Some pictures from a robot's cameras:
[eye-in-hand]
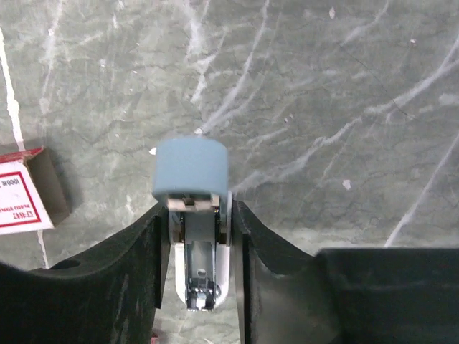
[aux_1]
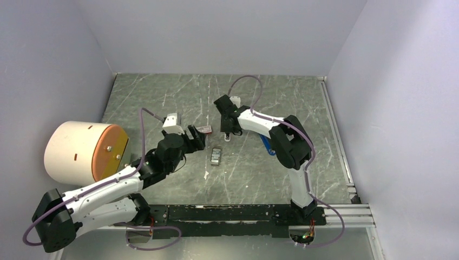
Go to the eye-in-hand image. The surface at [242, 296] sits 4 inches from the camera.
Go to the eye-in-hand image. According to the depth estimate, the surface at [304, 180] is 6 inches from the camera.
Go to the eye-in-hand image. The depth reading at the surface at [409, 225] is 6 inches.
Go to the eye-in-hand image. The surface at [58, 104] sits 6 inches from the camera.
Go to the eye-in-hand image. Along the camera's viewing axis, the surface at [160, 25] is 5 inches out.
